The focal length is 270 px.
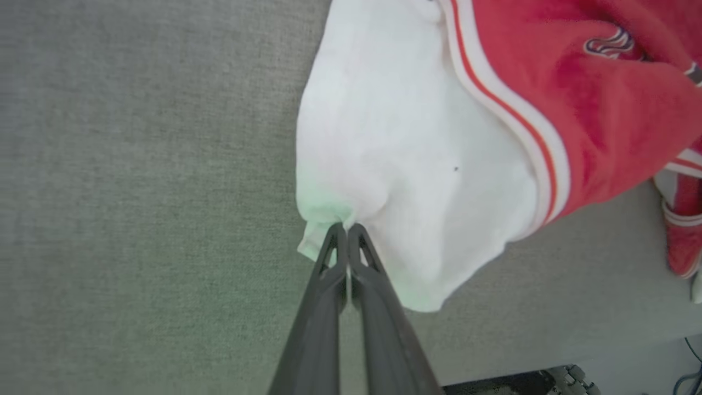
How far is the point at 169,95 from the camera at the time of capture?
4.06 inches

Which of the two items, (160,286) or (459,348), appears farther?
(459,348)

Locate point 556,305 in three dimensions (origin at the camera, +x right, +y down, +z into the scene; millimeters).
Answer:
(137, 66, 176)

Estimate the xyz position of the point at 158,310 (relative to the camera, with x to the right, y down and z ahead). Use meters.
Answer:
(-0.082, 0.043, 0.110)

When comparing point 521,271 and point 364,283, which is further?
point 521,271

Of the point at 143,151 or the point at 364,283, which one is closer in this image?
the point at 364,283

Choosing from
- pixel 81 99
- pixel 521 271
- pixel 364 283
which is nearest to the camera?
pixel 364 283

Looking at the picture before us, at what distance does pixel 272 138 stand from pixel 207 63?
0.039m

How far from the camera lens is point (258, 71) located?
4.38 inches

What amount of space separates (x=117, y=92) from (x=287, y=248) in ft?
0.294

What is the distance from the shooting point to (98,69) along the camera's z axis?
9.6 cm

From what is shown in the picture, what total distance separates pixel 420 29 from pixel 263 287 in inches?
5.32

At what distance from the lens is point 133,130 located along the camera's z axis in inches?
3.96

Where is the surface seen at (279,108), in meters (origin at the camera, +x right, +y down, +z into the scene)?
(-0.031, -0.042, 0.114)

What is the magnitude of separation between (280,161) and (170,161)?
4.3cm

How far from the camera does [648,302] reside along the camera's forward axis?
20.5cm

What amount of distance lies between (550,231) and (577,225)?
0.077ft

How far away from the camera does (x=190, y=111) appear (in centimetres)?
10.5

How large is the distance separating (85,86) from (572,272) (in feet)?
0.898

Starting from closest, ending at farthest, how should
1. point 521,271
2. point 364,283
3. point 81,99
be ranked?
point 364,283, point 81,99, point 521,271

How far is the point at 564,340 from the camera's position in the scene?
189mm

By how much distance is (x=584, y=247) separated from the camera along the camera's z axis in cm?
17.2

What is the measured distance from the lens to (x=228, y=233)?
0.114 meters
